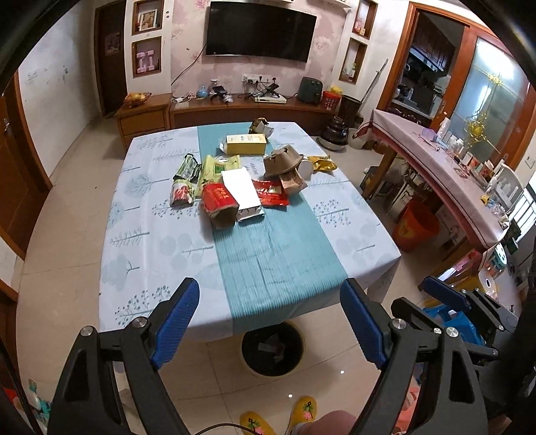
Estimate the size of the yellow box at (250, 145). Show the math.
Real size ≈ 11.9 cm
Edges: (223, 145), (266, 145)
Apparent size = 266 - 223 = 43 px
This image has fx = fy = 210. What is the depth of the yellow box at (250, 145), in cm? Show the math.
Distance = focal length · real size / apparent size = 210 · 11.9 / 43 = 58.1 cm
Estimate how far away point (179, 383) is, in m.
0.64
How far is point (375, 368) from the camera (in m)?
0.76
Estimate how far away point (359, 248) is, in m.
0.41
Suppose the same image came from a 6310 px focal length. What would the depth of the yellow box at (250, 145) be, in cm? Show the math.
Distance = focal length · real size / apparent size = 6310 · 11.9 / 43 = 1746.3 cm
